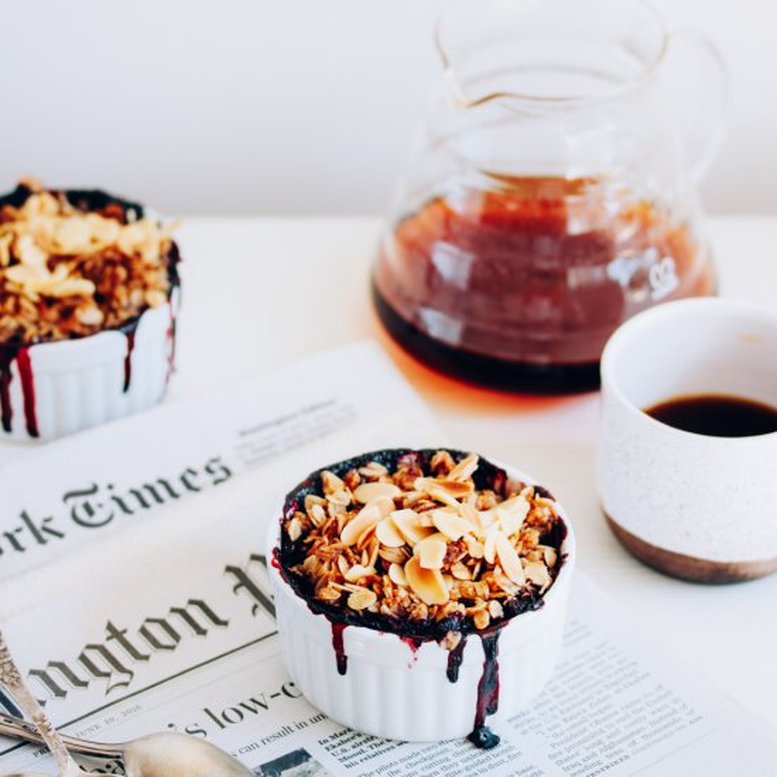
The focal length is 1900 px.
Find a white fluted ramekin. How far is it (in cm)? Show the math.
Location: (421, 671)
Edge pixels: (288, 671), (560, 649)
Apparent span = √((560 − 288)² + (671 − 649)²) = 273 px
Actual span ≈ 8.3 cm
Distance from the camera = focal length × actual span ÷ apparent span = 1900 × 8.3 ÷ 273 = 57.8 cm
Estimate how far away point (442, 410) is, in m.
0.746
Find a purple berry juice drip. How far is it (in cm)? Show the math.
Location: (486, 694)
Edge pixels: (482, 748), (495, 630)
Apparent span = √((495 − 482)² + (748 − 630)²) = 119 px
Actual span ≈ 3.6 cm
Distance from the camera = focal length × actual span ÷ apparent span = 1900 × 3.6 ÷ 119 = 57.5 cm
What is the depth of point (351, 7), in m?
0.861
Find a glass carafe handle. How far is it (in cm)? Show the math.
Location: (702, 99)
Edge pixels: (698, 31), (702, 177)
Apparent span = √((702 − 698)² + (177 − 31)²) = 146 px
Actual span ≈ 5.9 cm
Distance from the camera = focal length × actual span ÷ apparent span = 1900 × 5.9 ÷ 146 = 76.8 cm
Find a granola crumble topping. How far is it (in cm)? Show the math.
Location: (423, 544)
Edge pixels: (281, 538), (558, 547)
Apparent span = √((558 − 281)² + (547 − 538)²) = 277 px
Actual span ≈ 8.7 cm
Distance from the camera = focal length × actual span ÷ apparent span = 1900 × 8.7 ÷ 277 = 59.7 cm
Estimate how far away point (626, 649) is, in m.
0.625
